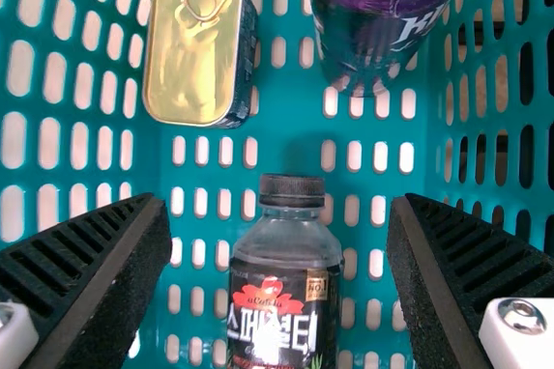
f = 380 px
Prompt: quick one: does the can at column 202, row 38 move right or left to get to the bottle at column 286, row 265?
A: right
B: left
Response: A

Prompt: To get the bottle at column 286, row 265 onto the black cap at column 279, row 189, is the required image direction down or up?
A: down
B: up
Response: B

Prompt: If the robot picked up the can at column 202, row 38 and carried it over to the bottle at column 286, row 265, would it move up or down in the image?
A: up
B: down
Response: B

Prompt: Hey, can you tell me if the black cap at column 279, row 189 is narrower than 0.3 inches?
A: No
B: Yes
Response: A

